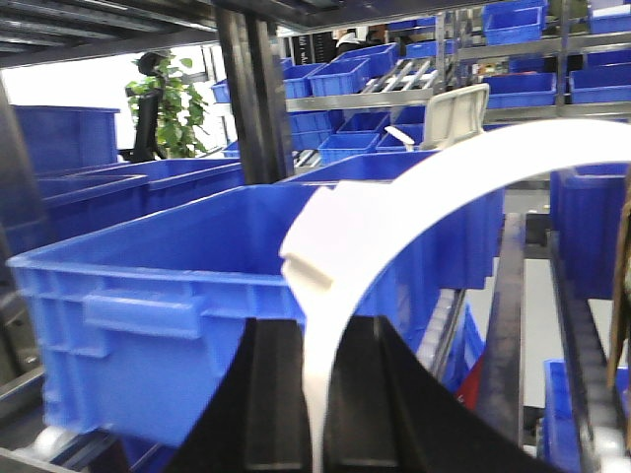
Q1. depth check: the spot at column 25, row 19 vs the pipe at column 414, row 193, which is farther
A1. spot at column 25, row 19

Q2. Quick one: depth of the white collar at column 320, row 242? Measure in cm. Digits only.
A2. 10.9

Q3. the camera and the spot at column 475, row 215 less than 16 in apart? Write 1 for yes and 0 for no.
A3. 0

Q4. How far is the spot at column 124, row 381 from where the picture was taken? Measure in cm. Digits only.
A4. 40.7

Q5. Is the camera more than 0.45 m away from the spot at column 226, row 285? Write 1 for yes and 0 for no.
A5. 0

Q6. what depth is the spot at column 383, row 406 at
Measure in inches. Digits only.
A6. 3.4

